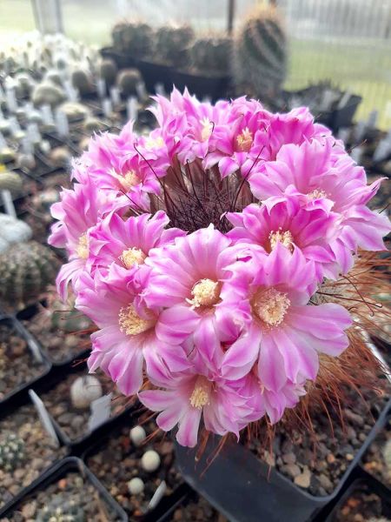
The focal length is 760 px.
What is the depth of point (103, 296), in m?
0.278
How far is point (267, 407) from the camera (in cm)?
28.3
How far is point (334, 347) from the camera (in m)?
0.268
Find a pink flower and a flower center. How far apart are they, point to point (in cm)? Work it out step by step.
Pink flower: pixel (281, 321), depth ~ 27.1 cm
Flower center: pixel (270, 305), depth ~ 26.9 cm
Difference across the image ~ 0.7 cm
Depth difference = 27.1 - 26.9 = 0.2 cm
Total distance = sqrt(difference across the image**2 + depth difference**2) = sqrt(0.7**2 + 0.2**2) = 0.7 cm
